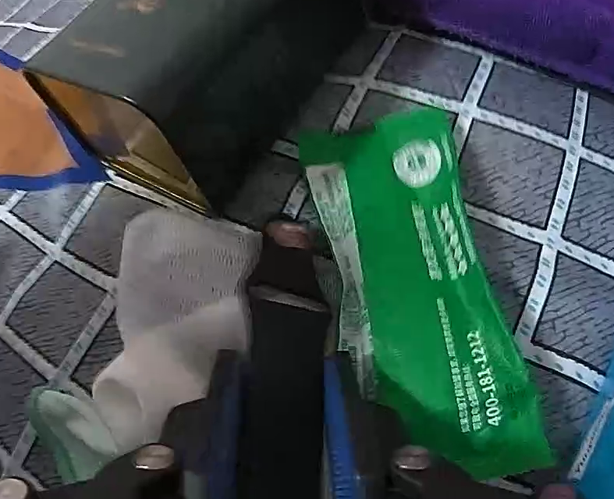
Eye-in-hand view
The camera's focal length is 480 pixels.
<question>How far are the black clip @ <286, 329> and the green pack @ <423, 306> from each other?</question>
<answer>around 1.5 in</answer>
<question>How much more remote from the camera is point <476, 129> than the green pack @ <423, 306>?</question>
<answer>around 1.4 in</answer>
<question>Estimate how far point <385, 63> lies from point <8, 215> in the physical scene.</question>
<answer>around 7.1 in</answer>
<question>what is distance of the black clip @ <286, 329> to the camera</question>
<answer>around 5.1 in</answer>
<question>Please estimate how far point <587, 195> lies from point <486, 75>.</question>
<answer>around 2.5 in</answer>
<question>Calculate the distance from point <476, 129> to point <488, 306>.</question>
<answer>around 2.9 in</answer>
